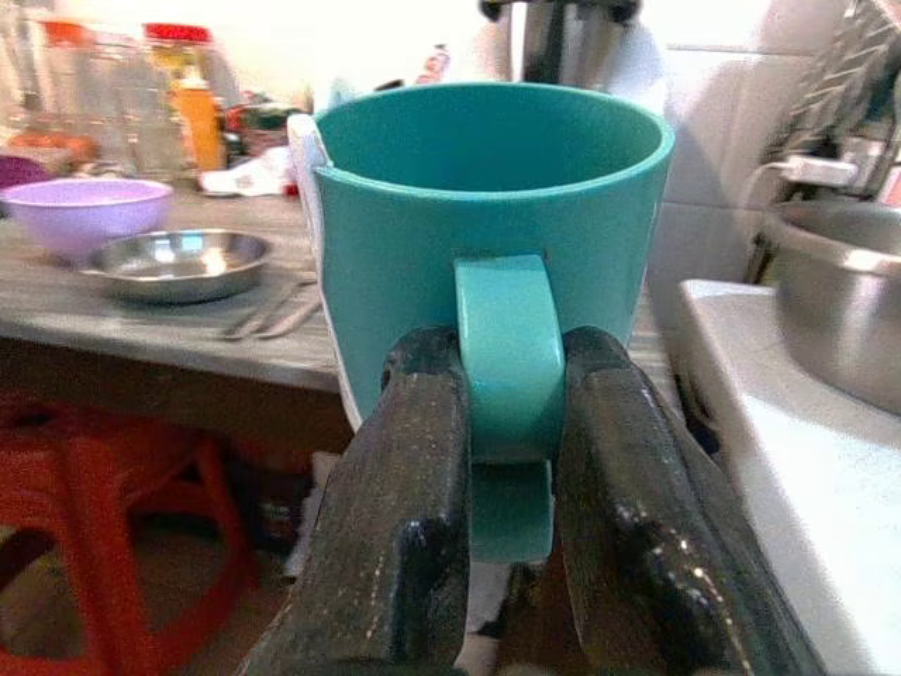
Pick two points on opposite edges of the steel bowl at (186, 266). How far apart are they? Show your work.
True size ≈ 15.1 cm
Opposite edges: (86, 266), (262, 266)
Apparent size = 262 - 86 = 176 px
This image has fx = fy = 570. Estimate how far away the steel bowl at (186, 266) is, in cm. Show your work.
Distance = focal length * true size / apparent size = 570 * 15.1 / 176 = 48.9 cm
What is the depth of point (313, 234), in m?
0.116
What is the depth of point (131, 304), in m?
0.462
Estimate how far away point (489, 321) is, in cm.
8.4
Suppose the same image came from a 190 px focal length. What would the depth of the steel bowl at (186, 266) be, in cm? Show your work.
Distance = focal length * true size / apparent size = 190 * 15.1 / 176 = 16.3 cm
